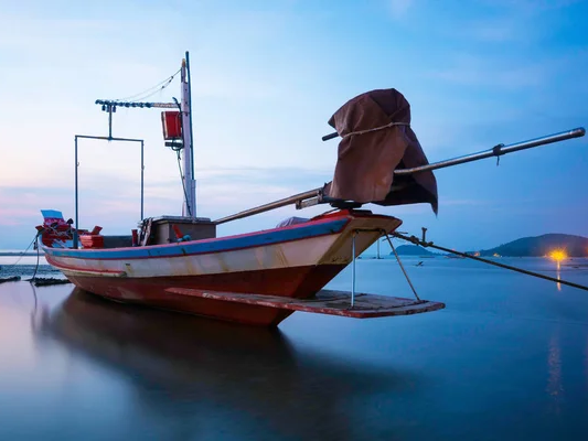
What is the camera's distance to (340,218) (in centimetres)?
671

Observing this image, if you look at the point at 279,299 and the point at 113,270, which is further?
the point at 113,270

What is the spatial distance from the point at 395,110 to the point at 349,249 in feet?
7.67

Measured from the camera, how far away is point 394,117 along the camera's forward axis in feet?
21.6

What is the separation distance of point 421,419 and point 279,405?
5.25ft

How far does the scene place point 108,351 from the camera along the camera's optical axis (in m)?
7.91

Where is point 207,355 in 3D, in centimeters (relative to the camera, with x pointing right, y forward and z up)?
(-145, 742, -228)

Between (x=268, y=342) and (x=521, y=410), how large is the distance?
4538 millimetres

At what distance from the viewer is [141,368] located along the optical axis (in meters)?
6.72

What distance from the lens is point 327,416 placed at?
486cm

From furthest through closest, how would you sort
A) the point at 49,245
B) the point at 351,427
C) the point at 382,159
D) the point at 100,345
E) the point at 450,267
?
the point at 450,267
the point at 49,245
the point at 100,345
the point at 382,159
the point at 351,427

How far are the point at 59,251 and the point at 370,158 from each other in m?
13.0

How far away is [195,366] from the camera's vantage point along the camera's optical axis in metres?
6.81

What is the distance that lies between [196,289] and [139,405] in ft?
12.8

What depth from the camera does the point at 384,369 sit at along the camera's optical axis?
273 inches

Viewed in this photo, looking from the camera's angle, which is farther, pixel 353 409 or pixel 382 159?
pixel 382 159

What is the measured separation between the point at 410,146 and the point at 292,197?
2421 millimetres

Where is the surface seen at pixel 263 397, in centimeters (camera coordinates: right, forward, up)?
(-38, 543, -218)

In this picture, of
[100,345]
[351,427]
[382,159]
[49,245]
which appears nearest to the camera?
[351,427]

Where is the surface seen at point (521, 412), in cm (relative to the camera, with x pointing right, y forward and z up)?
(260, 511, -220)

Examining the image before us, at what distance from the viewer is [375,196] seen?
645 cm

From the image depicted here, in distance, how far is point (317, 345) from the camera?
342 inches
